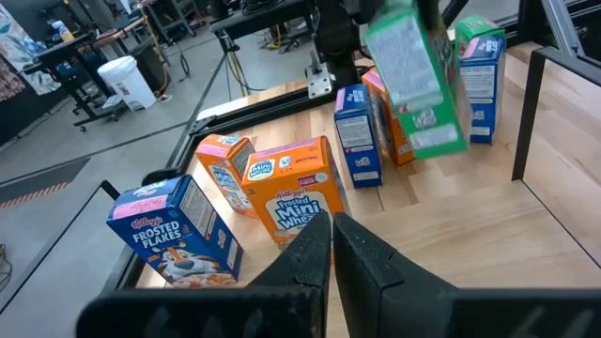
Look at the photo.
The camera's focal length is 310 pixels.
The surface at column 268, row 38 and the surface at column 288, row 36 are 61.6 cm apart.
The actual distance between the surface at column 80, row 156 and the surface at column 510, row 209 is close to 404.1 cm.
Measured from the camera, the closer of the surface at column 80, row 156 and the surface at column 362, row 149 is the surface at column 362, row 149.
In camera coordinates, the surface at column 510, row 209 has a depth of 28.3 cm.
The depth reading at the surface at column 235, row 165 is 38.0 cm.
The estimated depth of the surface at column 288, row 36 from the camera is 377.6 cm.
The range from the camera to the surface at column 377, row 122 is 43.6 cm.
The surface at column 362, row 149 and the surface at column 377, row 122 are 7.7 cm apart.
